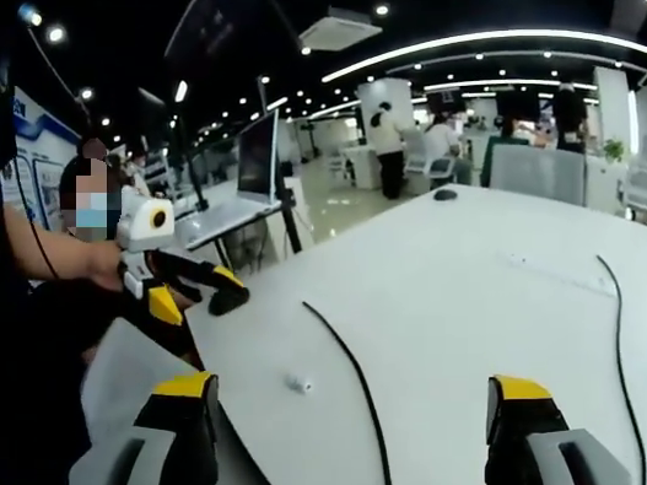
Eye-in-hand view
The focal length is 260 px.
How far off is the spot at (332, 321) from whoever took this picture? 42.5 centimeters.
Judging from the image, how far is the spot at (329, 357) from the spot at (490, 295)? 29.6 centimeters.
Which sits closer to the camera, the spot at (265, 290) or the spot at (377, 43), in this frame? The spot at (265, 290).
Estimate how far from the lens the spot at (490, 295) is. 38.1 centimeters.
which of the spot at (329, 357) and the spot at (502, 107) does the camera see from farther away The spot at (502, 107).
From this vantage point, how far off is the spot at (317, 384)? 30.6 centimeters.
